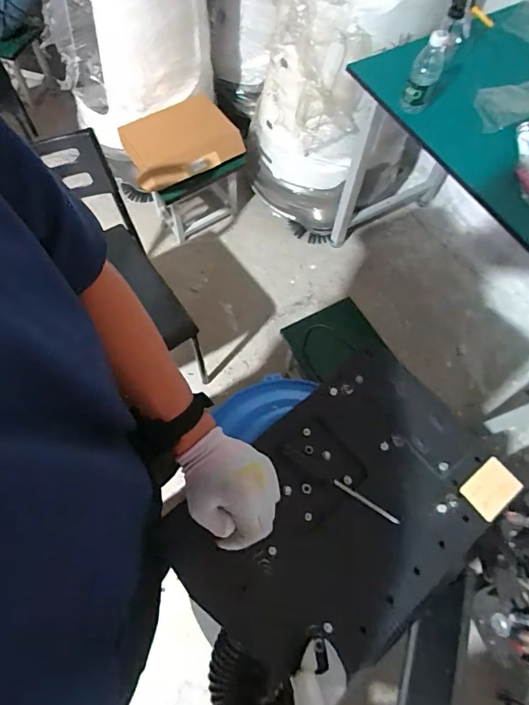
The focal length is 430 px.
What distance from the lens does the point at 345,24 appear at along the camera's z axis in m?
1.122

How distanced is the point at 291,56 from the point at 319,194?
0.478 metres

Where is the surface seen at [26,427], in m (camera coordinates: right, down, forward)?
(-0.195, 0.060, 0.346)

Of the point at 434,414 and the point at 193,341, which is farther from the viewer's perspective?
the point at 193,341

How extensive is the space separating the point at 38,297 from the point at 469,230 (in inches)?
72.57

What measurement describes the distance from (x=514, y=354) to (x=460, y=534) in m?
1.351

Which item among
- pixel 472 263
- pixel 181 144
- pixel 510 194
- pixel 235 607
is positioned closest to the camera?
pixel 235 607

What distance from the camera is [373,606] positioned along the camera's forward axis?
19.05 inches

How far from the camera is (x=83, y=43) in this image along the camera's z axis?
4.255ft

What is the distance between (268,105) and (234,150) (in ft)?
0.686

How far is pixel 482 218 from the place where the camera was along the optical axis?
68.84 inches

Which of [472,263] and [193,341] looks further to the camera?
[472,263]

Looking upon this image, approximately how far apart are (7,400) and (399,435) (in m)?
0.420

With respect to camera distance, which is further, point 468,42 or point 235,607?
point 468,42

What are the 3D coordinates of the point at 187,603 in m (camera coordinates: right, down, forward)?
(-0.233, 0.722, 1.346)

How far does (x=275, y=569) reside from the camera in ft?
1.626

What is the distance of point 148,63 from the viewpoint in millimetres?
1313

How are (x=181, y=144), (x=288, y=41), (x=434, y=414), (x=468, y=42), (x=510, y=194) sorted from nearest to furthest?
(x=434, y=414) < (x=510, y=194) < (x=468, y=42) < (x=288, y=41) < (x=181, y=144)

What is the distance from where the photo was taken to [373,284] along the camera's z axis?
1.640 m

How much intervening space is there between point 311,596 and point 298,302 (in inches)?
48.85

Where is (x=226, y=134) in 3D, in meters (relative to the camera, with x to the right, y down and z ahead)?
(-0.134, -0.763, 1.418)

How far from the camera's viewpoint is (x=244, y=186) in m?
1.775

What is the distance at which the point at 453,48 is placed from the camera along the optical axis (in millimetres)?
1066
